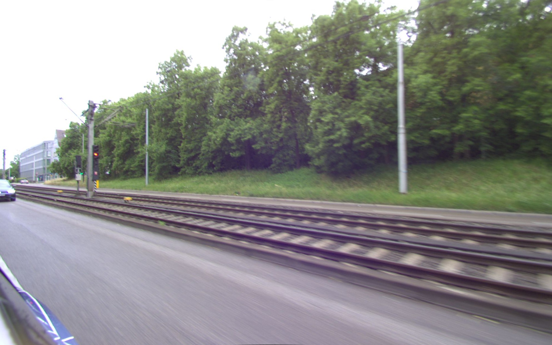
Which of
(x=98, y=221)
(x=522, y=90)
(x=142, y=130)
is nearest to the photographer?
(x=98, y=221)

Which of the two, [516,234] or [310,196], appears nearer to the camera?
[516,234]

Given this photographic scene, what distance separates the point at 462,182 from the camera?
17028mm

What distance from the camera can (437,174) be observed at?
1884 cm

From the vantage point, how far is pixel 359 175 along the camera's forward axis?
23.0m

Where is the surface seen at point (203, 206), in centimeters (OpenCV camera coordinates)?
(-380, 188, 1594)

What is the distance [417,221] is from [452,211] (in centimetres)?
759

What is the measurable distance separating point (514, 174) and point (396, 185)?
621cm

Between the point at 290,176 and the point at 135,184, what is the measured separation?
27831mm

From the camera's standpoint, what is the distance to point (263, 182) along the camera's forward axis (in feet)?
93.5

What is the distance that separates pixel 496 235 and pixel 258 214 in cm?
748

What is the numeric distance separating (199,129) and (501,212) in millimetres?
31229

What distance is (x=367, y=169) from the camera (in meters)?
23.8

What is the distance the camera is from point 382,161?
33.5m

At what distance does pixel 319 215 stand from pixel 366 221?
197 centimetres

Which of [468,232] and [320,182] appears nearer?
[468,232]

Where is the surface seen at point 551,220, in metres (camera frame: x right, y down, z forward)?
(10.99, 1.88, 11.26)

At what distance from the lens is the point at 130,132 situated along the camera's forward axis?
51.4 meters

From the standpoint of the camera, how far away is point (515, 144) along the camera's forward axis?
82.5 ft

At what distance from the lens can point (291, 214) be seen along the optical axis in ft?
39.4

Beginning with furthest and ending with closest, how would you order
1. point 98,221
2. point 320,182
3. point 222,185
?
point 222,185, point 320,182, point 98,221

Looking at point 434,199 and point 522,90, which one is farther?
point 522,90

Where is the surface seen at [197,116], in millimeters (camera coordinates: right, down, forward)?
(-9349, -6818, 36381)
